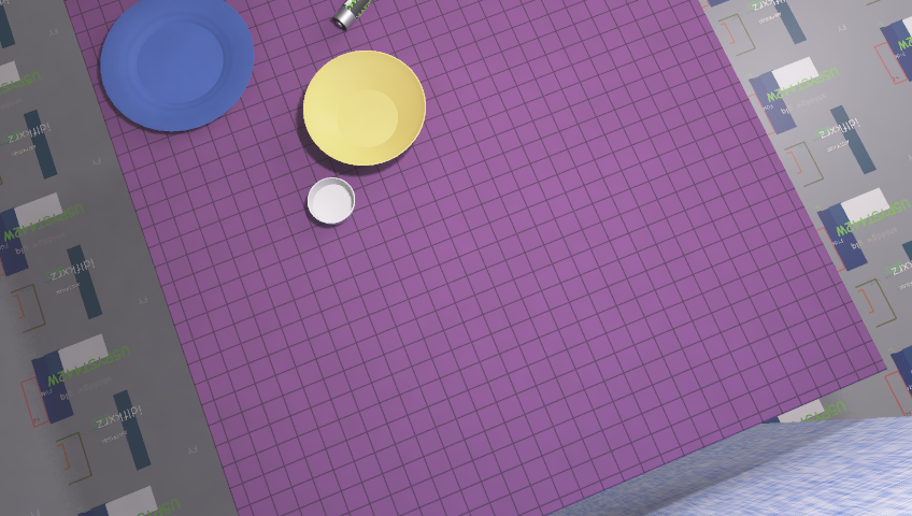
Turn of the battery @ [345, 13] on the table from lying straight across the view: 53 deg
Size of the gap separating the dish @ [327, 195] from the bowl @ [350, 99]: 25mm
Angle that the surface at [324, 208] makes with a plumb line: 90 deg
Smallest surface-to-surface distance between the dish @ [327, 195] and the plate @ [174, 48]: 151mm
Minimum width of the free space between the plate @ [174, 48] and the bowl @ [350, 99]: 87mm
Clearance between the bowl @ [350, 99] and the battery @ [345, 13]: 53mm
